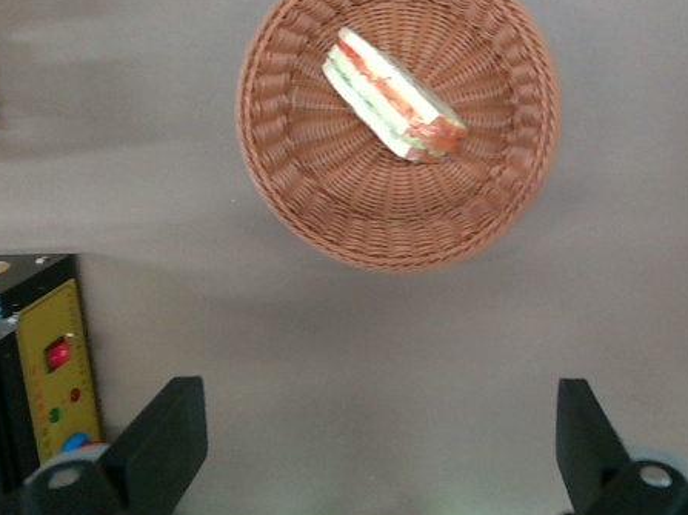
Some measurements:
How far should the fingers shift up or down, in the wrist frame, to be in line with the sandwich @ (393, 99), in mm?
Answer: 76 millimetres up in the tool frame.
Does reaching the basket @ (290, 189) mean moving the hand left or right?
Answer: It's left for the basket @ (290, 189).
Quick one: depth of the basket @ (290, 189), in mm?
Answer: Close to 576 millimetres.
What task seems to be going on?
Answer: The gripper seems to be either picking up a sandwich from a basket or having just placed it there.
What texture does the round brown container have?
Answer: It has a woven, wicker-like texture with strands spreading out from the centre.
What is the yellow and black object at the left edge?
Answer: It looks like a piece of equipment with a yellow control panel that has a red switch on it.
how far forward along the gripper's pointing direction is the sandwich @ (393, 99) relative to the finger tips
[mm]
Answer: Approximately 339 millimetres.
